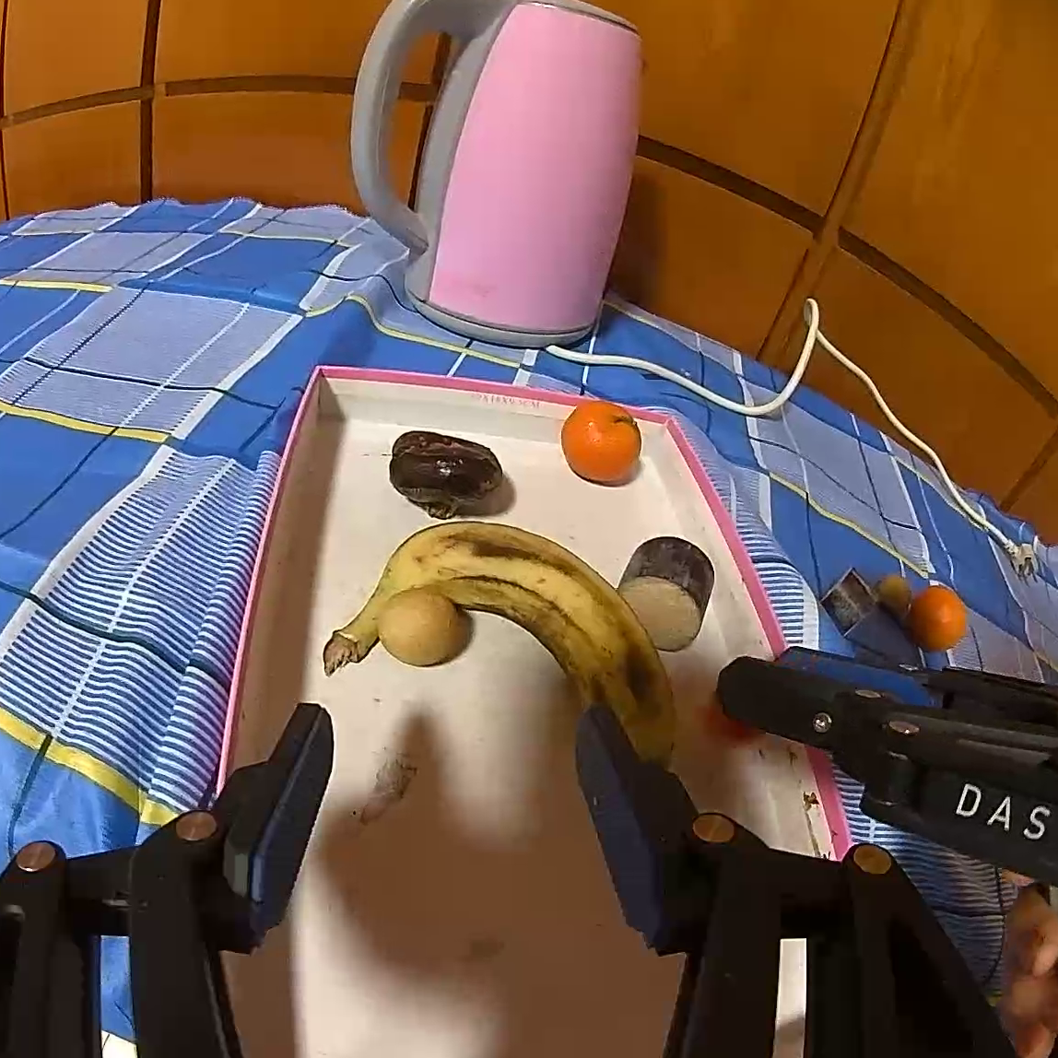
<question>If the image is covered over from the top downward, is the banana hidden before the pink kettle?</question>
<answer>no</answer>
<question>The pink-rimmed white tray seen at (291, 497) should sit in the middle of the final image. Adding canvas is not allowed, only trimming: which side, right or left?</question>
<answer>right</answer>
